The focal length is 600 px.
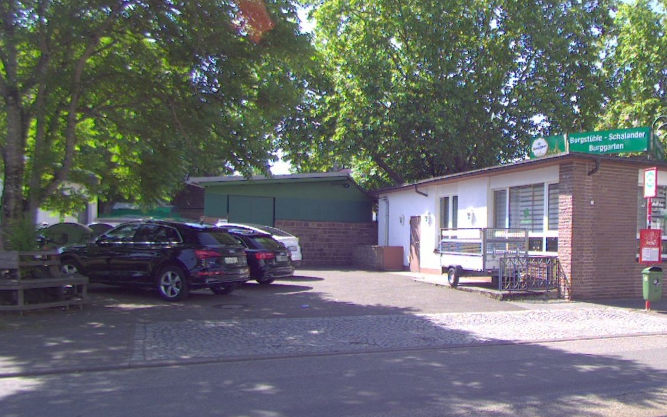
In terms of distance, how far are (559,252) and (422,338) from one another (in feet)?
22.6

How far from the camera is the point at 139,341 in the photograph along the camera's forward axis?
828cm

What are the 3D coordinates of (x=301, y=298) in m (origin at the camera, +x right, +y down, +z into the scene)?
(-0.65, 1.81, 12.62)

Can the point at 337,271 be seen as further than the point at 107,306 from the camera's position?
Yes

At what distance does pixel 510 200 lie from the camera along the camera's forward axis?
55.6 ft

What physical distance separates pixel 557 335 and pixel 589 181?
616cm

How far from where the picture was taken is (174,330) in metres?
9.11

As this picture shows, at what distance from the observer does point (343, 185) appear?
88.1ft

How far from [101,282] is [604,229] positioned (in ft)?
40.5

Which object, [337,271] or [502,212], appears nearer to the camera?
[502,212]

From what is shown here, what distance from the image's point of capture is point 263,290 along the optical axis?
13881 mm

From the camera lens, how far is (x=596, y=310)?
11.7 m

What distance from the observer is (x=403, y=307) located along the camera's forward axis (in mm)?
11588

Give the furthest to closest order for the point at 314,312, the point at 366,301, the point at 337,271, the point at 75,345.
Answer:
the point at 337,271, the point at 366,301, the point at 314,312, the point at 75,345

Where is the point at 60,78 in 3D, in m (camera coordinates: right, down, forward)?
(-4.78, -2.19, 11.51)

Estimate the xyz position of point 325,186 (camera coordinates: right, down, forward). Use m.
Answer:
(-0.33, -0.92, 26.56)

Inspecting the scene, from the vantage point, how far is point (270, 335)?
8.92 m

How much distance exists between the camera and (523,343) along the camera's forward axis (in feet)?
27.1

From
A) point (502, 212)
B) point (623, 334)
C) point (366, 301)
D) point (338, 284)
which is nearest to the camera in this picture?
point (623, 334)

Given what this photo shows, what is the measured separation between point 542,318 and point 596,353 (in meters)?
3.24

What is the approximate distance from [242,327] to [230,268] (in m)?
3.97

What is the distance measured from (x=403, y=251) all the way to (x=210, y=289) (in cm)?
1080

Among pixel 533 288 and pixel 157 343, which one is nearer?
pixel 157 343
